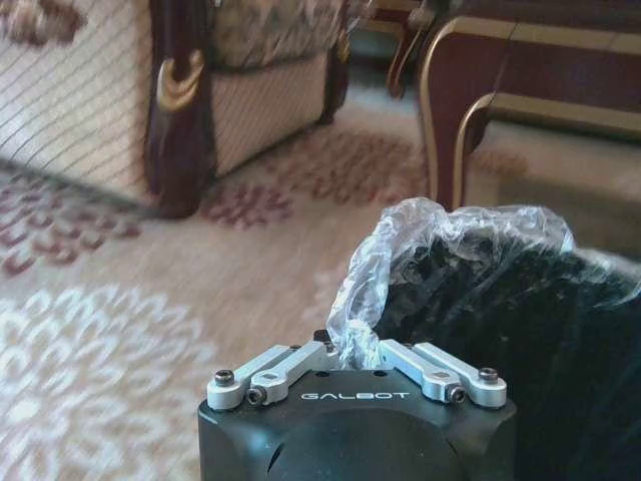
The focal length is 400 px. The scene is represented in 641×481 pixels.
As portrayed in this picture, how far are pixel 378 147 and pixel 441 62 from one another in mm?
721

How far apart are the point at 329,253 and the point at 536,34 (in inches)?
18.73

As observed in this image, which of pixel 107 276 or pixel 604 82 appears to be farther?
pixel 107 276

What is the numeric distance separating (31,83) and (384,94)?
162.3 centimetres

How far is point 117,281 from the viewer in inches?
25.72

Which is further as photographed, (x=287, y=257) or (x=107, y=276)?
(x=287, y=257)

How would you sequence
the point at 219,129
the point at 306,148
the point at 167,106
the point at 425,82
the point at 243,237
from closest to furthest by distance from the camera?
the point at 425,82, the point at 167,106, the point at 243,237, the point at 219,129, the point at 306,148

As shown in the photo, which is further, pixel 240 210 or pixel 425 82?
pixel 240 210

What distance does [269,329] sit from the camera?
1.943ft

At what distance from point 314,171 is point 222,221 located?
0.361 m

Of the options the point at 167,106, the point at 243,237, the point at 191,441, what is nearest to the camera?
the point at 191,441

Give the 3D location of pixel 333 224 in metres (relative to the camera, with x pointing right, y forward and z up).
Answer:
(0.025, 0.869, 0.046)

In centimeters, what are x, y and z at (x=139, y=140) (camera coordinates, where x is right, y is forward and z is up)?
(-32.1, 69.3, 18.6)

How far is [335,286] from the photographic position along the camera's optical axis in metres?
0.691

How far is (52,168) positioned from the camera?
80.0 centimetres

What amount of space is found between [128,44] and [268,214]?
40.7 centimetres

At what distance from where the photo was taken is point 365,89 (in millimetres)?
2080

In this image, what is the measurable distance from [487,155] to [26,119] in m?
1.286

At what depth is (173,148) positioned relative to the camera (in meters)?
0.727

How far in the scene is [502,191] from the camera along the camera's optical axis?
108.9 centimetres

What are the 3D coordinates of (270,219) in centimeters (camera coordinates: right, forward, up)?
(-11.1, 86.5, 5.7)

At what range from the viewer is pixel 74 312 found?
587mm

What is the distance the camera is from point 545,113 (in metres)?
0.579
